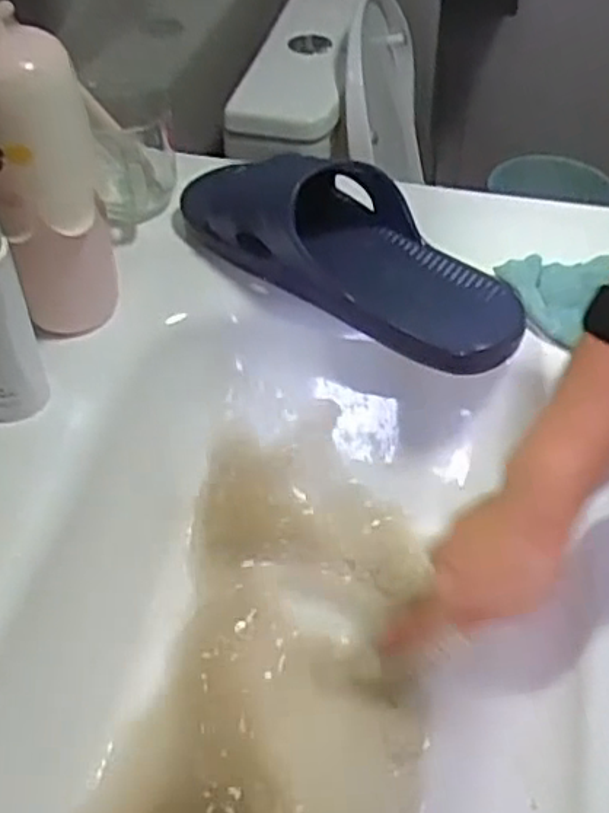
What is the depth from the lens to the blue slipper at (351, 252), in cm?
64.4
